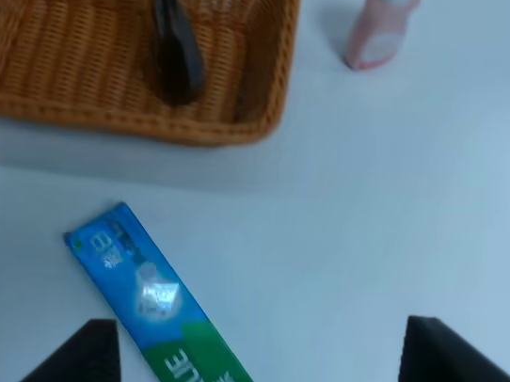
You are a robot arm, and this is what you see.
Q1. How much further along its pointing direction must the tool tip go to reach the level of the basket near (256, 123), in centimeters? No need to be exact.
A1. Looks like 33 centimeters.

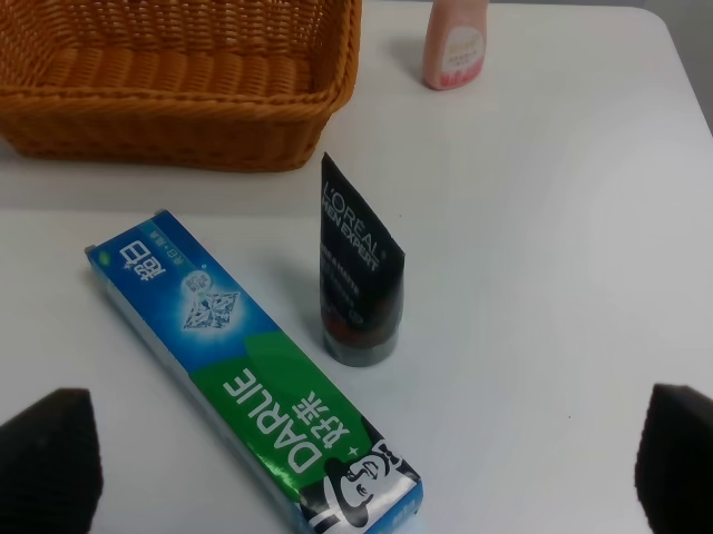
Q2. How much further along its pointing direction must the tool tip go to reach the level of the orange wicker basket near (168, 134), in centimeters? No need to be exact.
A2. Looks like 37 centimeters.

